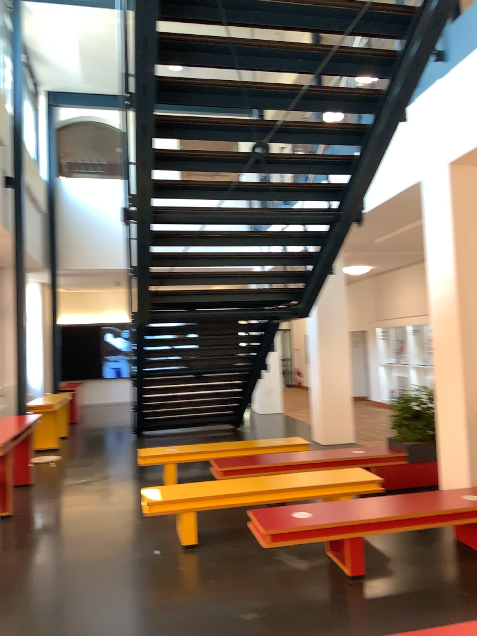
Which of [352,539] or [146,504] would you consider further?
[146,504]

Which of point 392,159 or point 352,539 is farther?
point 392,159

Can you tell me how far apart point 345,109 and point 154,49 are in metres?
1.66

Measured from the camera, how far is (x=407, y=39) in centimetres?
404

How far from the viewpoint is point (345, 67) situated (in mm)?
4223

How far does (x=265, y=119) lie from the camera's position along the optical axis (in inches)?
177

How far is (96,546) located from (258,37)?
4.38m

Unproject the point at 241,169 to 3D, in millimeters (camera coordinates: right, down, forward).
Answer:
(33, -1317, 4906)

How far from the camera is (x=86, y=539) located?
4.80 meters

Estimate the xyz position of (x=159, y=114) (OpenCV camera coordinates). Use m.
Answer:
(-0.64, -1.61, 4.32)

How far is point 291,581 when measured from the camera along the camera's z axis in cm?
390

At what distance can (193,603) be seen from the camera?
11.9ft

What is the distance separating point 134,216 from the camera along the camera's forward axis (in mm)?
4941

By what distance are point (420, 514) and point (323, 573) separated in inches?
34.0

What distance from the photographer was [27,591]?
3.89 m

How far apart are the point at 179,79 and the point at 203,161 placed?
2.75 ft

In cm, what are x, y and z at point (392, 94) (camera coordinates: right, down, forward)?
(126, -176, 431)

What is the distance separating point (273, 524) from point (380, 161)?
10.6 feet

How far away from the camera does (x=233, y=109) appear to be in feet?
14.4

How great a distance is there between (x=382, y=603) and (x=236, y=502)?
5.18 ft
